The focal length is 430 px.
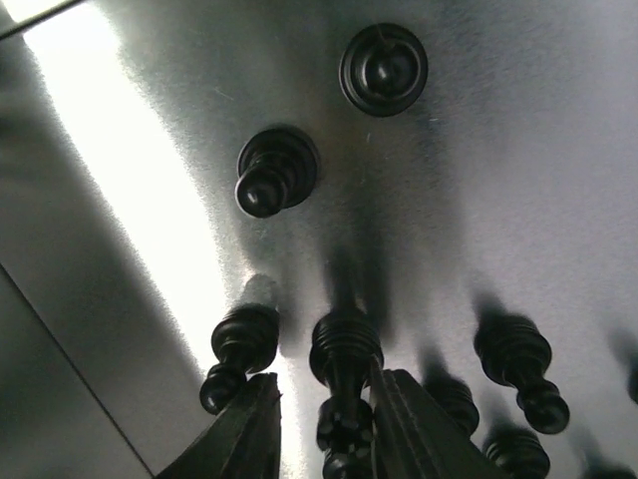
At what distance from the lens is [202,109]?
0.087m

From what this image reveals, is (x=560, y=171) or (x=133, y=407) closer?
(x=560, y=171)

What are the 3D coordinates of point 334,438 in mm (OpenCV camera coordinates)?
(3, 37, 80)

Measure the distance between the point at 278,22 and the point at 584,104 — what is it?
6.1cm

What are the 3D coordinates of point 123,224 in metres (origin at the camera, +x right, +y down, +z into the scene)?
(-0.044, -0.003, 0.097)

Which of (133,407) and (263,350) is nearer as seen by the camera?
(263,350)

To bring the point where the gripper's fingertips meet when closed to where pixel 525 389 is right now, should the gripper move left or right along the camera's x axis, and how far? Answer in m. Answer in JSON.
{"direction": "right", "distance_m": 0.040}

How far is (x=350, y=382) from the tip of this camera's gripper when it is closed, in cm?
1.2

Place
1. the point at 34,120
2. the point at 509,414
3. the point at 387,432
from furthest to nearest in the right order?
the point at 509,414 > the point at 34,120 > the point at 387,432

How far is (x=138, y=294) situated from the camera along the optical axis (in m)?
0.104

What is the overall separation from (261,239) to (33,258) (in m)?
0.056

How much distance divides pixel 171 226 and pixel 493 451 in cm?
10.1

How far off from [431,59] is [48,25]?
7.4 cm

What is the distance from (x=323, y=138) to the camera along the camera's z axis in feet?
0.286

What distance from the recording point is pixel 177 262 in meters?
0.100

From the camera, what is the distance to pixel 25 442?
0.128 metres

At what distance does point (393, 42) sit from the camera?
6.1cm

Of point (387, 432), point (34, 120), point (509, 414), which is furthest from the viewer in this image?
point (509, 414)

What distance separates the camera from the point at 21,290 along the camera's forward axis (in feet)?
0.348

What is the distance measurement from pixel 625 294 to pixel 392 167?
62 millimetres

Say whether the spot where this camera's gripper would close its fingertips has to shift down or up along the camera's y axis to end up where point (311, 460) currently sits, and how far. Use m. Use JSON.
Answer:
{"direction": "down", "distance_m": 0.028}

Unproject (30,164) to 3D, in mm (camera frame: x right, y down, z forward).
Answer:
(-63, -16, 94)

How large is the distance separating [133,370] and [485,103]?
107mm

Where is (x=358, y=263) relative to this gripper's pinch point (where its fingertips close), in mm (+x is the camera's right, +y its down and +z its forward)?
(6, -29, 2)

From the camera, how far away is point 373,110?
3.10 inches

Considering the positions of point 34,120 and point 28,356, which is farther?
point 28,356

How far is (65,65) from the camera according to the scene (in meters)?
0.085
